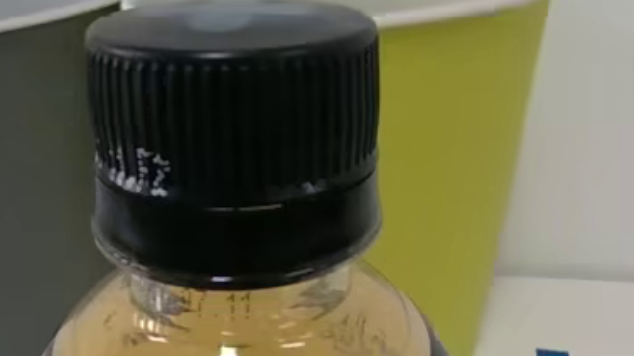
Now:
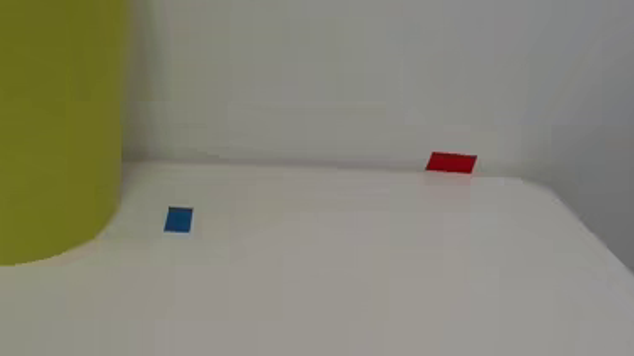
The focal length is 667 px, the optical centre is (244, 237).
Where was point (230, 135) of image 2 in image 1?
[605, 246]
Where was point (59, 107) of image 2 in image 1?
[444, 265]
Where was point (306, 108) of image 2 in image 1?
out of view
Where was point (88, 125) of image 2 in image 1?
[470, 279]
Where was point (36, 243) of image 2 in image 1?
out of view
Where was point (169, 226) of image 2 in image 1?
out of view
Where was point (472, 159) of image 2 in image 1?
out of view
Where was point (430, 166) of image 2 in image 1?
out of view
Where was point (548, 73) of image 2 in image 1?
out of view
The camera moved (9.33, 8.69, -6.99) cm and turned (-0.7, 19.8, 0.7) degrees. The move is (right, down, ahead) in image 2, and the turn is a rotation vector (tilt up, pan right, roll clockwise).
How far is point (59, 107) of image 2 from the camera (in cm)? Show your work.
In image 1: (444, 265)
Lens distortion: small
Corrected for the turn = (444, 265) rotated by (0.7, -19.8, -0.7) degrees = (208, 255)
Shift in x = 208 - 59 = 149 px
Pixels from centre = 208 - 244 = -36 px
Depth = (focal length * move right - pixels from centre * move ahead) / shift = (667 * 9.33 - (-36) * (-6.99)) / 149 = (6223.11 - 251.64) / 149 = 5971.47 / 149 = 40.1 cm
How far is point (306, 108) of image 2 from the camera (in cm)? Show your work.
In image 1: out of view, so can't triangulate
Depth by eye: about 57.2 cm
